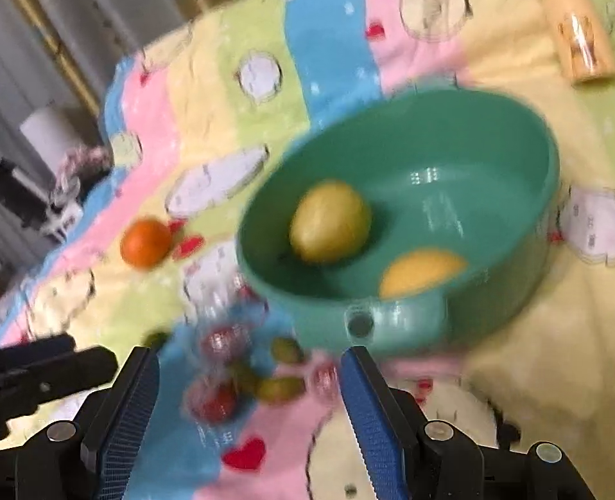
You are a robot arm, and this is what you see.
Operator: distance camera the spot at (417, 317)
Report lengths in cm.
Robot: 14.9
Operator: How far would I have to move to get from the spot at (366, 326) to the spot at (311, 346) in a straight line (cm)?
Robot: 2.8
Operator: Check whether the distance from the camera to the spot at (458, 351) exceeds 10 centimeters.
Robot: Yes
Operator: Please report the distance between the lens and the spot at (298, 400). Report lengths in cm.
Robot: 22.8
